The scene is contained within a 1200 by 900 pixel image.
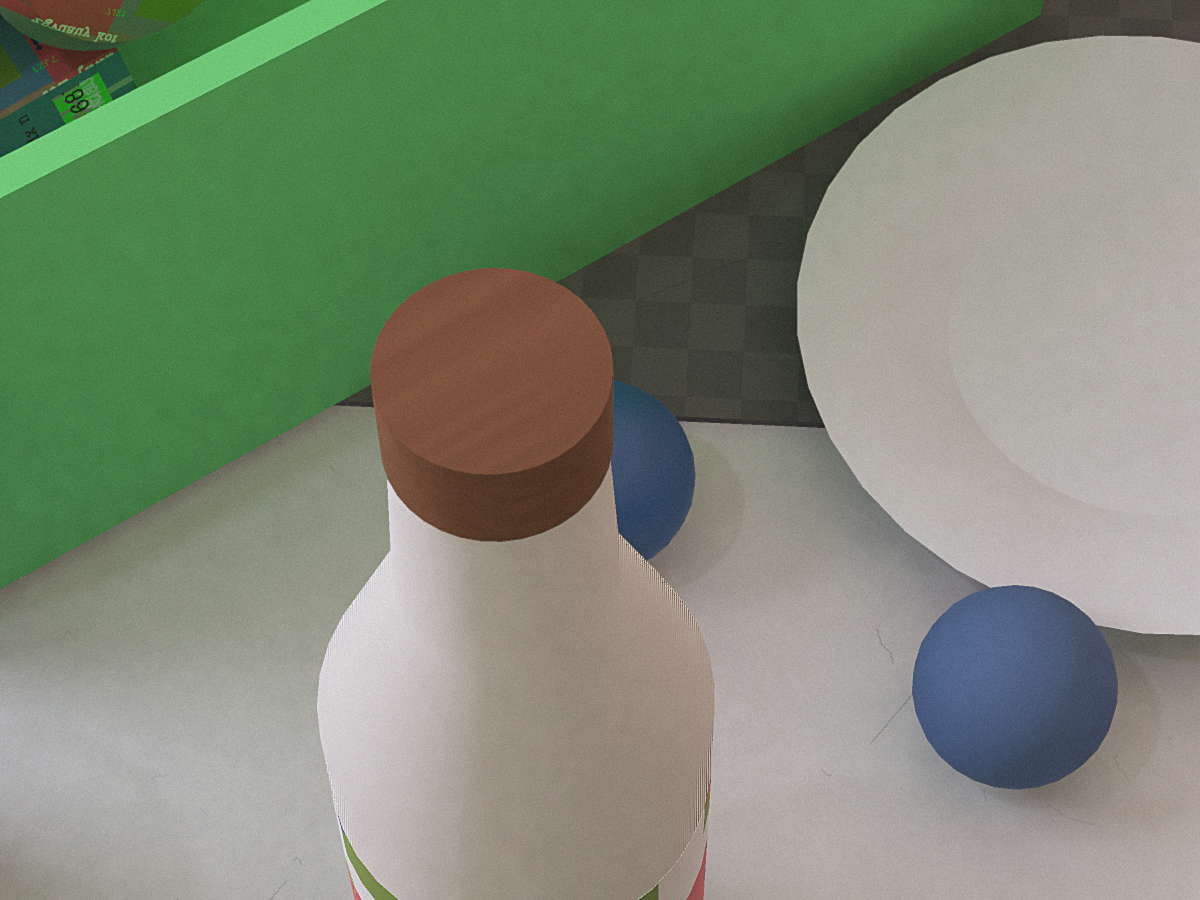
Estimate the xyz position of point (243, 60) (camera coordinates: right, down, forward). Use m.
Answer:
(-0.064, -0.070, 0.521)

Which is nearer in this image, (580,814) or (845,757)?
(580,814)

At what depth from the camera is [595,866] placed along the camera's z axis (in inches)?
16.78

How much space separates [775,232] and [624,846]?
24.7cm

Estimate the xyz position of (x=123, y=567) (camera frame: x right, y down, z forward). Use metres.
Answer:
(-0.099, 0.024, 0.608)

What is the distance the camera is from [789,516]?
613 millimetres

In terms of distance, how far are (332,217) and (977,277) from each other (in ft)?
0.491

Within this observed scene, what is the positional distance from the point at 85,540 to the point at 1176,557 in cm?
22.5

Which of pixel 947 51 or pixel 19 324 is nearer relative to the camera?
pixel 19 324

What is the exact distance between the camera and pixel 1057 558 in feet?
1.940

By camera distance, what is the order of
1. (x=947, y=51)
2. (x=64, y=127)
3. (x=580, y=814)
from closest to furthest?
(x=580, y=814) < (x=64, y=127) < (x=947, y=51)

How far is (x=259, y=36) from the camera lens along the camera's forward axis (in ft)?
1.718

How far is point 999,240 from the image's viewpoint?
0.640m

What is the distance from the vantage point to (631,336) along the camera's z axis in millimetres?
633

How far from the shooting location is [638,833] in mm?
427

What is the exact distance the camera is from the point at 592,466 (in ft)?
1.192

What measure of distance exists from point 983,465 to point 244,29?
0.660 feet
